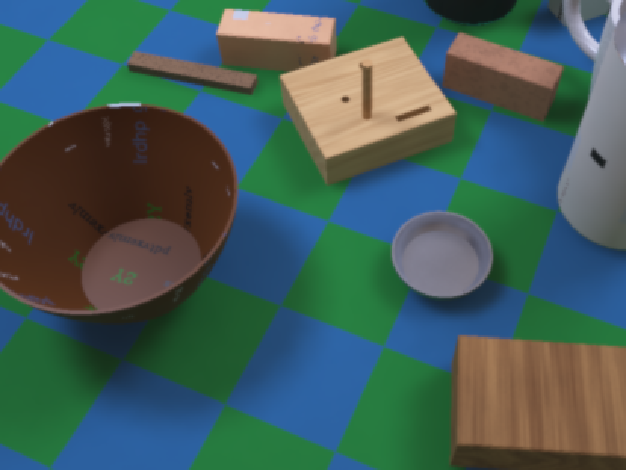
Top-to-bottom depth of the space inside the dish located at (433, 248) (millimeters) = 10
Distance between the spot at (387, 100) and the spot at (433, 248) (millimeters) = 93
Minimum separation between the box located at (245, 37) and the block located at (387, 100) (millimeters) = 10
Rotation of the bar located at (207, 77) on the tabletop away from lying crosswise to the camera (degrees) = 17
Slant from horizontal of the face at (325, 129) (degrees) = 0
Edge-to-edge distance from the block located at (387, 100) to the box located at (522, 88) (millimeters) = 15
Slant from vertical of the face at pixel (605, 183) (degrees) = 0
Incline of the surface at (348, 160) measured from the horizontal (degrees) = 90
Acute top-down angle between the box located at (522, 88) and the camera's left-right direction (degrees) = 28
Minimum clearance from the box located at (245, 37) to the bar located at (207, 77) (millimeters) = 8
